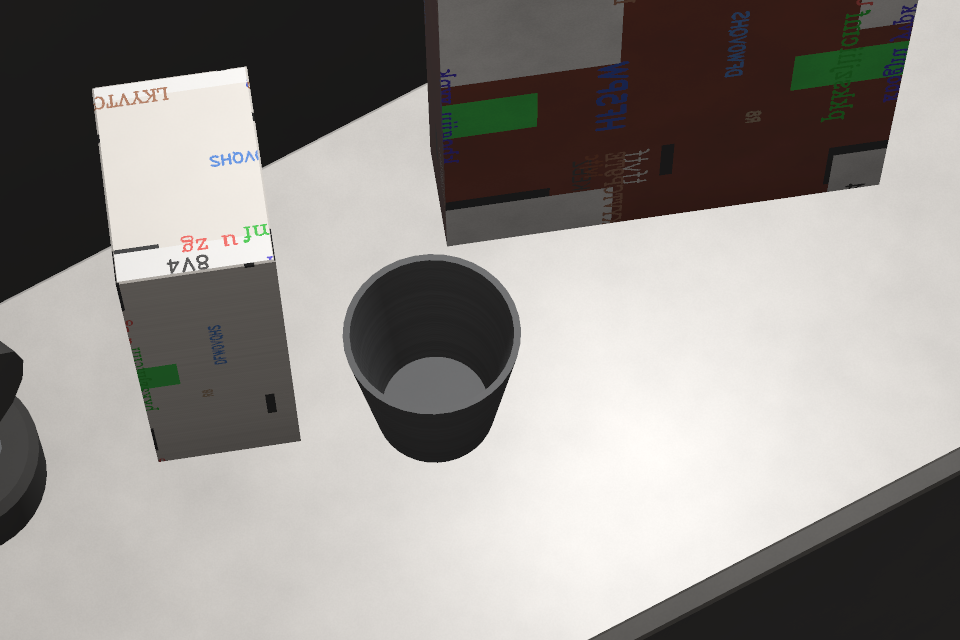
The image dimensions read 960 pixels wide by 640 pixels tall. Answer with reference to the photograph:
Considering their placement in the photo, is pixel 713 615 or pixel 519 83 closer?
pixel 713 615

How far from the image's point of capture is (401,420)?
1.388 m

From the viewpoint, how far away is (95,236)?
1.662 meters

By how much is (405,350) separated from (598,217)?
4.47 inches

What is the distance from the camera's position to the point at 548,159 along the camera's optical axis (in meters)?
1.433

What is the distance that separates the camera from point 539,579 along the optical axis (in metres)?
1.419

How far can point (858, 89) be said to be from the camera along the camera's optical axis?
1420 mm

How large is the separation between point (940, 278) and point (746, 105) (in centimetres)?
13.8

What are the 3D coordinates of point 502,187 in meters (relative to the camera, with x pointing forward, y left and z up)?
(1.449, -0.010, 0.060)

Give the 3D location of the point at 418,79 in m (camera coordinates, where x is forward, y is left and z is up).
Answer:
(1.713, 0.033, 0.128)

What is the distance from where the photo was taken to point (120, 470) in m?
1.444

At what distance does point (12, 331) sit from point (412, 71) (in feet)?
1.048

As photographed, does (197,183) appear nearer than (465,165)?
Yes

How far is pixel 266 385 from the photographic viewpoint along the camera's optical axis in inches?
54.80

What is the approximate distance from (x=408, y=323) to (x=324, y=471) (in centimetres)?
7.6

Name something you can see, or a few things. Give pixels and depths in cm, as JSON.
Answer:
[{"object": "box", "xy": [196, 262], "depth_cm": 129.1}]

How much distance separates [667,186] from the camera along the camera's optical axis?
4.833ft

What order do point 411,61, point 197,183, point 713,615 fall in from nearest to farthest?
point 713,615, point 197,183, point 411,61
